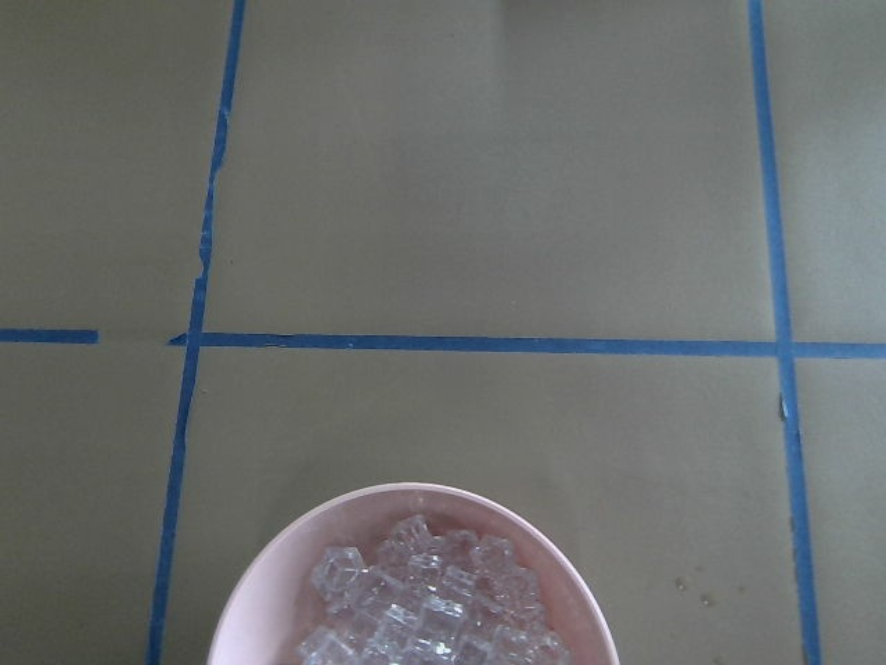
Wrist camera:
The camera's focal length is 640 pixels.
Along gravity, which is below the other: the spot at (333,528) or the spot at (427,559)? spot at (427,559)
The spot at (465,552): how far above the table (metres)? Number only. 0.034
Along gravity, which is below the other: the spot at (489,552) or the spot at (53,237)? spot at (53,237)
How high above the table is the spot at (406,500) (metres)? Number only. 0.061
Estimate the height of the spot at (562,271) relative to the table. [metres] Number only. 0.000
